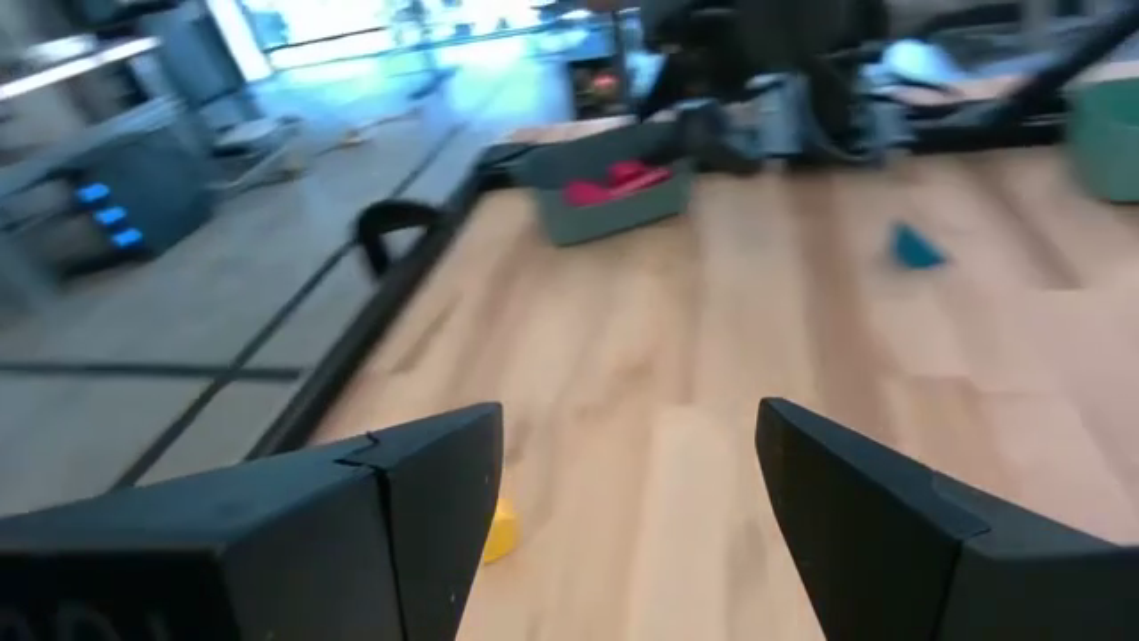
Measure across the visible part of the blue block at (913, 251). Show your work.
Physical span ~ 3.4 cm
Edges: (893, 236), (933, 266)
Span in pixels = sqrt((933 - 893)**2 + (266 - 236)**2) = 50 px
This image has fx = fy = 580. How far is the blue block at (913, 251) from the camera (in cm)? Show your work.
Depth = focal length * physical span / span in pixels = 580 * 3.4 / 50 = 39.4 cm
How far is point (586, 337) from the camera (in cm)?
41.6
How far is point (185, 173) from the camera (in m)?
2.958
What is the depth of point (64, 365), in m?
2.168
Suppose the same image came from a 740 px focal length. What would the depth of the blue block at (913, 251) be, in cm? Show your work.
Depth = focal length * physical span / span in pixels = 740 * 3.4 / 50 = 50.3 cm
